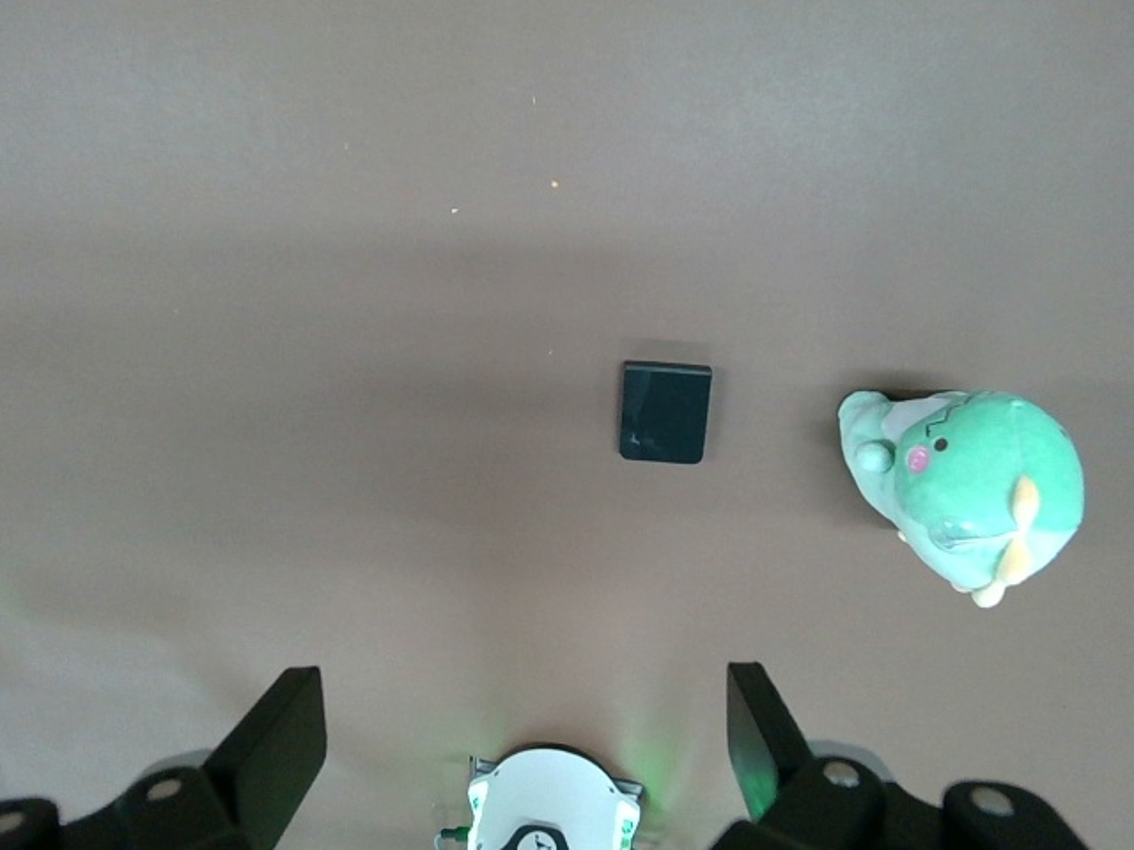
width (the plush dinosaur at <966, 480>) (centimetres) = 14.3
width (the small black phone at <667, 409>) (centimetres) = 7.2
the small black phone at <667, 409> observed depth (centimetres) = 57.3
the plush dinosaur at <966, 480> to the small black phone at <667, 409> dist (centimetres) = 23.6
